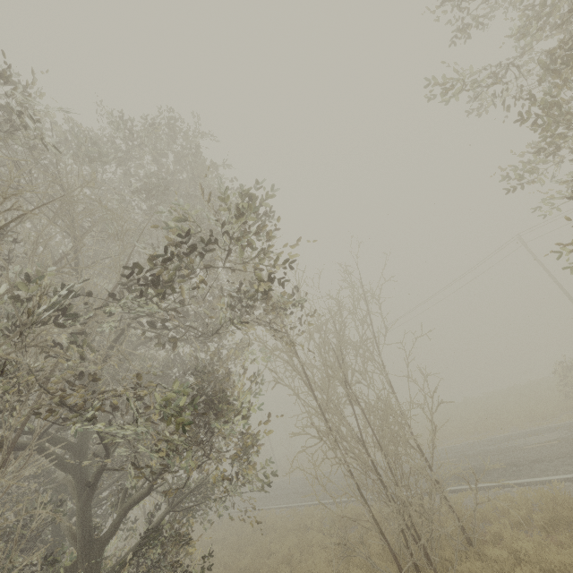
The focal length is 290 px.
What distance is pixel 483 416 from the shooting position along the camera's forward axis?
2327 cm

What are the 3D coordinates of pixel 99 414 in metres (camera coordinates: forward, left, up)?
(10.74, 7.00, -4.78)

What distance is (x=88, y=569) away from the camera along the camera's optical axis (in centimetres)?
687

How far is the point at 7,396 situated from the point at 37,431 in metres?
1.70

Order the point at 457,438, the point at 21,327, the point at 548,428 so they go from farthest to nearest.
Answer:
the point at 457,438, the point at 548,428, the point at 21,327

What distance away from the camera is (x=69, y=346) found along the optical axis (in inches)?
216

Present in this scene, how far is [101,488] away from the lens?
10195mm

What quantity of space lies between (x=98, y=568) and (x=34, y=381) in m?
5.64

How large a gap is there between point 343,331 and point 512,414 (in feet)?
62.6

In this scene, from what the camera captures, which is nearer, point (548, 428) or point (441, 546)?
point (441, 546)

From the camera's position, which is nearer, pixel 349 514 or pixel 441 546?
pixel 441 546

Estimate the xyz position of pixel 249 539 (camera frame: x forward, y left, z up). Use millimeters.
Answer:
(16953, 2199, -14966)

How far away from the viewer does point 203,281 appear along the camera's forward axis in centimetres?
478

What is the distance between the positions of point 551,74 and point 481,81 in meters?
1.34

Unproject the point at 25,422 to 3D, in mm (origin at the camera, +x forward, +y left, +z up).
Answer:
(5215, 4750, -2469)

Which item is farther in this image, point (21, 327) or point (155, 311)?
point (155, 311)

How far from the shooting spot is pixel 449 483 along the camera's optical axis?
13812mm

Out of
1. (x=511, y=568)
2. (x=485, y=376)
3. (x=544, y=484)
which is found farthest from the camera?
(x=485, y=376)

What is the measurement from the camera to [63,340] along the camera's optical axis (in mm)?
6590
